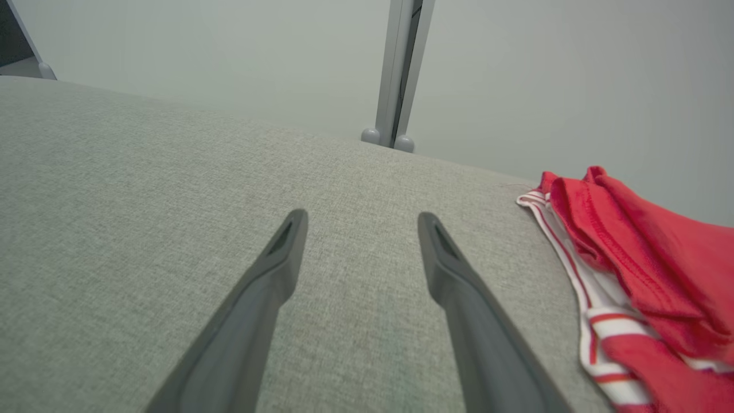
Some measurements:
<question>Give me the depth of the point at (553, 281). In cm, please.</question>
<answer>Approx. 16.1 centimeters.</answer>
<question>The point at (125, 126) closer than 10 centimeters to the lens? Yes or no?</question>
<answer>No.</answer>
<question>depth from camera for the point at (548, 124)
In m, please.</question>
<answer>Approx. 0.461 meters.</answer>
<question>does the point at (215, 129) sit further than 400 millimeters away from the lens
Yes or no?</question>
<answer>No.</answer>
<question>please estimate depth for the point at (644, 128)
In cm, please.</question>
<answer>Approx. 41.8 centimeters.</answer>
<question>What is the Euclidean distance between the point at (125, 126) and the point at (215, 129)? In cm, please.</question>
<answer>Approx. 8.0 centimeters.</answer>
